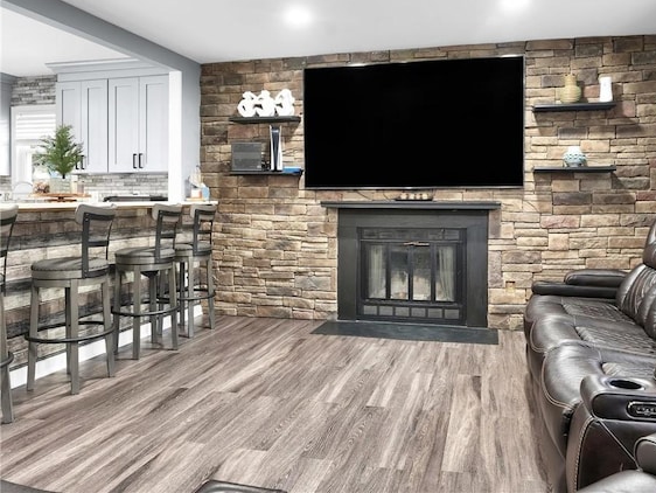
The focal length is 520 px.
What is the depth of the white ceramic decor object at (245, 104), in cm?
524.2
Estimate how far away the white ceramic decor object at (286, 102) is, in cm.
515.6
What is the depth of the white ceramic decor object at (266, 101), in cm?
518.8
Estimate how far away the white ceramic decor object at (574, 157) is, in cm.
450.8
